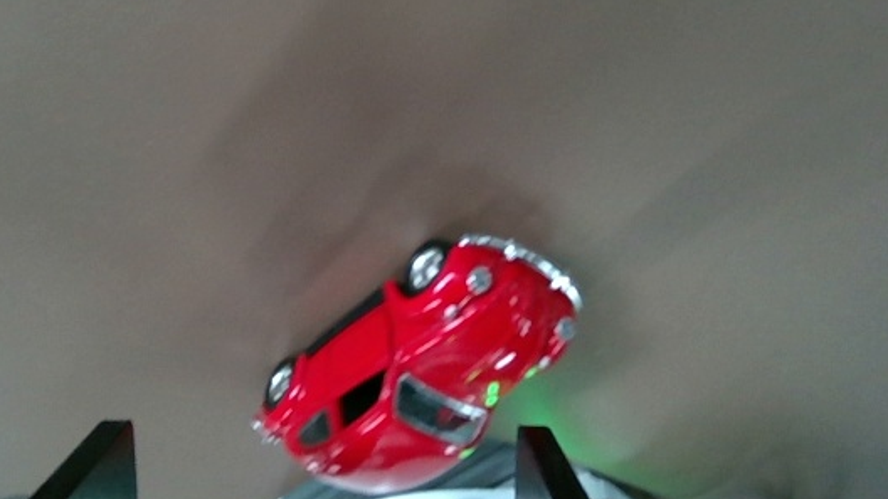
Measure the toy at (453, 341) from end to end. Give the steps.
True span ≈ 9.2 cm
Edges: (302, 466), (550, 262)
Span in the image = √((550 − 302)² + (466 − 262)²) = 321 px
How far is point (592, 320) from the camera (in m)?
0.20
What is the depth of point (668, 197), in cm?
17.1
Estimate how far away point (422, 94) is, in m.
0.15
